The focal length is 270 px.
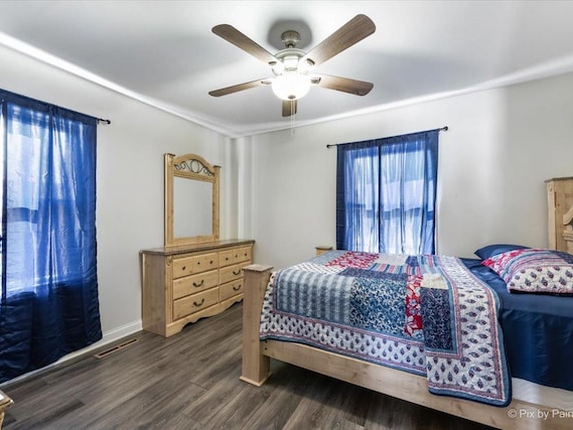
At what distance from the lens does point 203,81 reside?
2.58 m

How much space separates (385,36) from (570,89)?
1.97 meters

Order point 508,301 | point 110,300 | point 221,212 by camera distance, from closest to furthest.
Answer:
point 508,301 → point 110,300 → point 221,212

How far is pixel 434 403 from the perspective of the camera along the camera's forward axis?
5.00 feet

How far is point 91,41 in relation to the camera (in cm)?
197

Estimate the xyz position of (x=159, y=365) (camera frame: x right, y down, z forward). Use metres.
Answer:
(-1.08, 1.28, 2.23)

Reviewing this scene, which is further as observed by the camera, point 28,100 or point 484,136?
point 484,136

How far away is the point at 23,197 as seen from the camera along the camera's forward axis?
2019mm

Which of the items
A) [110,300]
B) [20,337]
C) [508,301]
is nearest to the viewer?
[508,301]

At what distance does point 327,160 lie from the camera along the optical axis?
3648 mm

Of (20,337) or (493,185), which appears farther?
(493,185)

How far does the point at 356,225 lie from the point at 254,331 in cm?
194

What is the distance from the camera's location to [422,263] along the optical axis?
8.09 ft

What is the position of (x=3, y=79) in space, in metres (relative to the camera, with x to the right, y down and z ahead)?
(-2.16, -1.04, 1.97)

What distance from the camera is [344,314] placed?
1.76m

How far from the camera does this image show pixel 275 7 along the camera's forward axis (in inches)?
65.8

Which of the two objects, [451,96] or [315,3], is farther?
[451,96]

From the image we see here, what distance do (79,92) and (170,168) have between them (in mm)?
1124

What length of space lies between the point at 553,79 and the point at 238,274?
13.2 ft

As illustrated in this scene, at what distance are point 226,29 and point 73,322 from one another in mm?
2648

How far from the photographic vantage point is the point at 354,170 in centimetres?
340

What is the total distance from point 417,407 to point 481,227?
1928 millimetres

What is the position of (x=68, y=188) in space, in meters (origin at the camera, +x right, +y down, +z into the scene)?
(-1.92, -0.23, 2.29)
